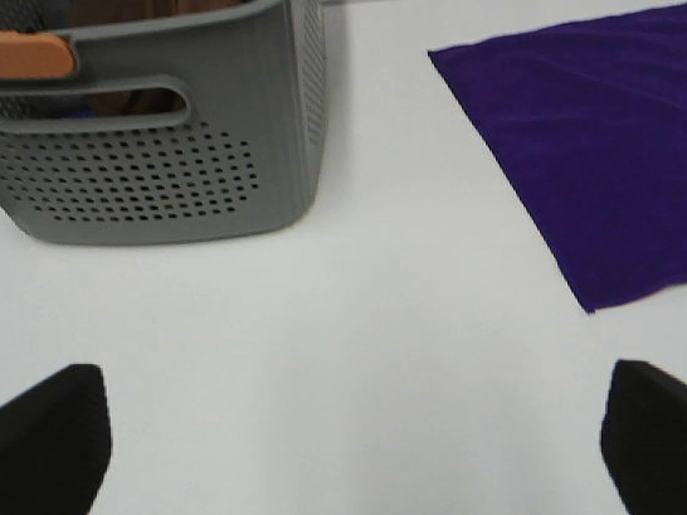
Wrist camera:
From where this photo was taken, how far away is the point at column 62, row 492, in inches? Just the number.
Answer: 4.1
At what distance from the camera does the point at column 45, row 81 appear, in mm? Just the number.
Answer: 343
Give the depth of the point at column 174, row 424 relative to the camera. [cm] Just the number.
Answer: 39.0
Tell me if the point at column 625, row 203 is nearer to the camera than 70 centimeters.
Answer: yes
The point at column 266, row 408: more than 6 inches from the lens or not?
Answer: yes
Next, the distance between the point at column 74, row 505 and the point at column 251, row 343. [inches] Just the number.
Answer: 12.3
